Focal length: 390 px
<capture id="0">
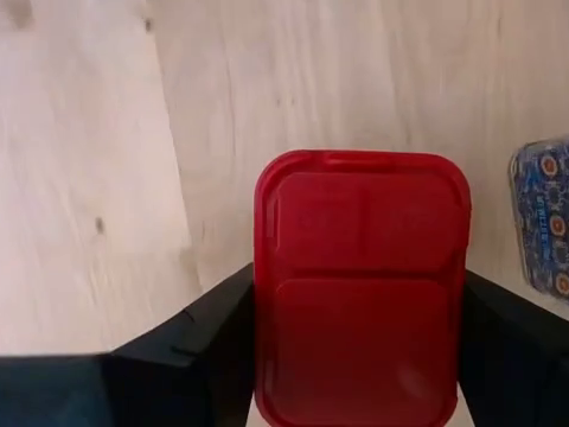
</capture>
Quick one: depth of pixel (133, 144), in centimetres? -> 16.7 cm
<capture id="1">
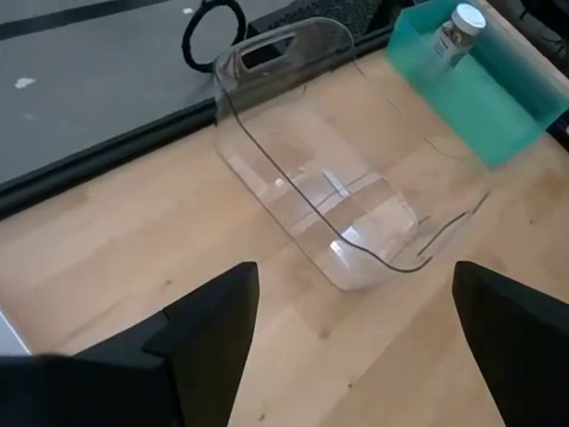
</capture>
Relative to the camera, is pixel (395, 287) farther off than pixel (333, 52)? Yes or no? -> no
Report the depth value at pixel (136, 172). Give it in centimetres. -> 39.0 cm
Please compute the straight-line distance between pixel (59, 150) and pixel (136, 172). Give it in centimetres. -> 107.1 cm
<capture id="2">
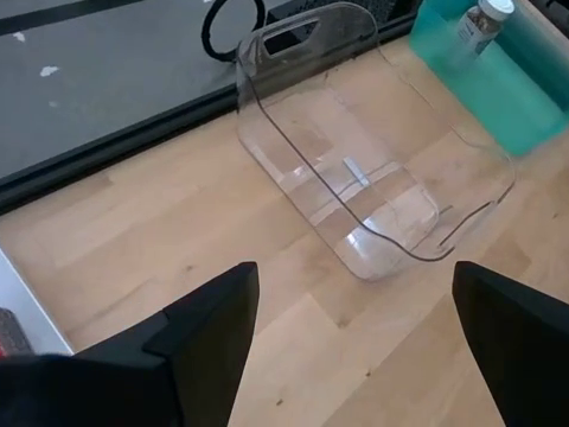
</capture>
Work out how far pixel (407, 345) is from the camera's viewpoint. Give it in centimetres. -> 36.6 cm
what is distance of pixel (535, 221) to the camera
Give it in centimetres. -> 47.3 cm
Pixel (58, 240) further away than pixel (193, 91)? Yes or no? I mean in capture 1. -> no
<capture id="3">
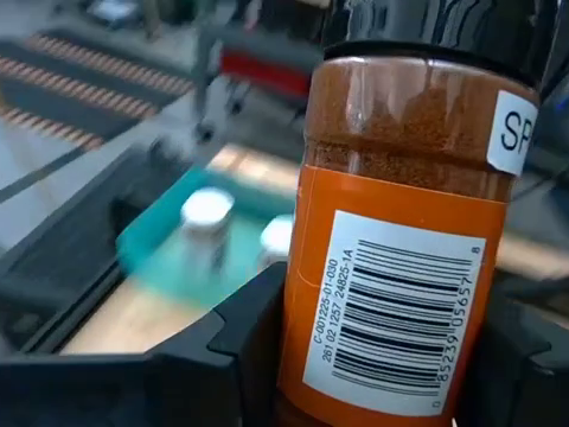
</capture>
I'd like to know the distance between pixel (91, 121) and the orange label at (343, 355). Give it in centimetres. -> 263.9 cm
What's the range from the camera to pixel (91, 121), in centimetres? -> 237.6 cm
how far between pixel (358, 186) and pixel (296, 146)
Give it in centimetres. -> 255.9 cm
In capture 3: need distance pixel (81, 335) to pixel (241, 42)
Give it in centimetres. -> 194.9 cm
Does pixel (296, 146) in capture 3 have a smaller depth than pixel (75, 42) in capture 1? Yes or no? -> no
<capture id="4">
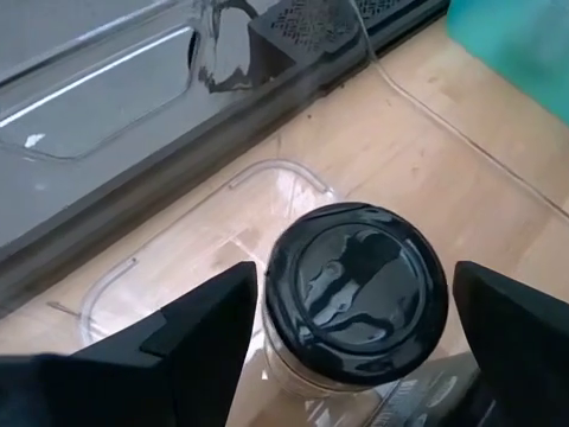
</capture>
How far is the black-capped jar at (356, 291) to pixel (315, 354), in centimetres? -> 1.6 cm
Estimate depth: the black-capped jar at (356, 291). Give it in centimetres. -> 8.4 cm
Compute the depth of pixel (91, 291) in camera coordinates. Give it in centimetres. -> 19.1 cm
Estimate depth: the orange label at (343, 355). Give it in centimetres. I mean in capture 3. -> 6.8 cm
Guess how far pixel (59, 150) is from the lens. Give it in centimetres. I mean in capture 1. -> 128.4 cm
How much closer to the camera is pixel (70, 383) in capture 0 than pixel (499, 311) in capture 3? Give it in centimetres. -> 3.2 cm
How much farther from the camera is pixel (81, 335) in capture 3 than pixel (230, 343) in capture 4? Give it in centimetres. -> 29.5 cm
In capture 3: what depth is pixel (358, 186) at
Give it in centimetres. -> 6.6 cm
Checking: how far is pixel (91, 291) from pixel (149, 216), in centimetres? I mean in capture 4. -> 4.4 cm
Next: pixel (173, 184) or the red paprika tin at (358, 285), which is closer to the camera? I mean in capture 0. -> the red paprika tin at (358, 285)
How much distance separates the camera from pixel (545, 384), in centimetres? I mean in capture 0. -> 5.7 cm
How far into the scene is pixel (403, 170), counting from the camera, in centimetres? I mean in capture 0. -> 7.9 cm
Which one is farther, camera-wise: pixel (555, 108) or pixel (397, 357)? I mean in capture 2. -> pixel (555, 108)
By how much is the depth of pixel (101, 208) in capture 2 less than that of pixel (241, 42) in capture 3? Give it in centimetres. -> 168.5 cm
